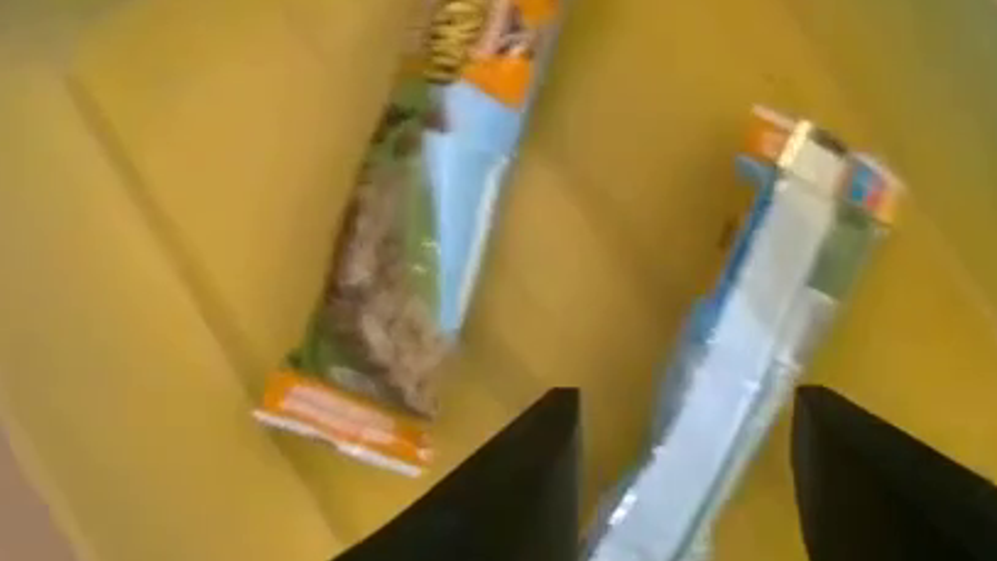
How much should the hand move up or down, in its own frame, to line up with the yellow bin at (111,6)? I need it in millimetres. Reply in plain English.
The up/down move of the end effector in its own frame that lines it up with the yellow bin at (111,6) is 51 millimetres up.
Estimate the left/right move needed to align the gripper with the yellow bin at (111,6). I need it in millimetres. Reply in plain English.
Taken left-right from the claw, the yellow bin at (111,6) is located 139 millimetres left.
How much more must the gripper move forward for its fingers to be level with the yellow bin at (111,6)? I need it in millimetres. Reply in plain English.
The fingertips would draw level with the yellow bin at (111,6) after a forward move of 119 millimetres.
